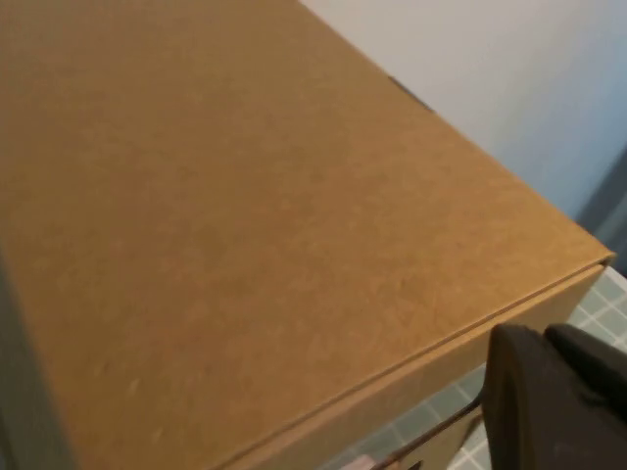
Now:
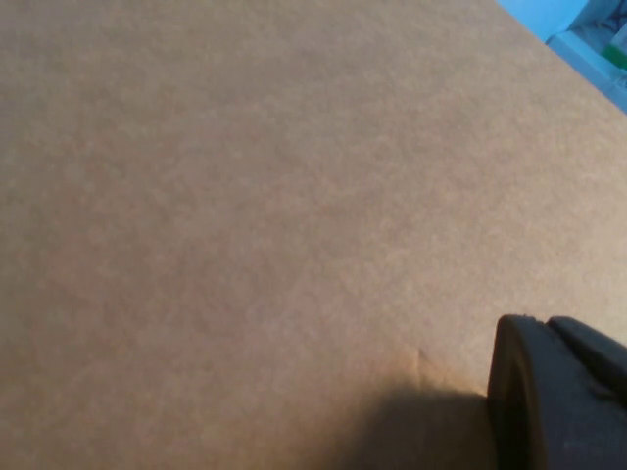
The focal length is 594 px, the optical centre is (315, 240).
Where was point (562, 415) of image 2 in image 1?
on the gripper
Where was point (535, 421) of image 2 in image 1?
on the gripper
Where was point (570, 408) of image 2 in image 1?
on the gripper
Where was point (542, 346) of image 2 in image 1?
on the gripper
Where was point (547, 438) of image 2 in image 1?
on the gripper
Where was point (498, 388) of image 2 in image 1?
on the gripper
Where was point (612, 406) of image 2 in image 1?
on the gripper
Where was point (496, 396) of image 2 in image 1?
on the gripper
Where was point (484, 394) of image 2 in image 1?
on the gripper
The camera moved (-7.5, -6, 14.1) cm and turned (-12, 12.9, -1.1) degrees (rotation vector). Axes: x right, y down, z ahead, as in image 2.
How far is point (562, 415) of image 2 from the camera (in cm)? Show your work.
Match in image 1: it moves with the camera, so can't triangulate
Estimated depth ≈ 8.3 cm
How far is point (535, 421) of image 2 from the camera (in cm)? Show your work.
Match in image 1: it moves with the camera, so can't triangulate
Estimated depth ≈ 8.2 cm
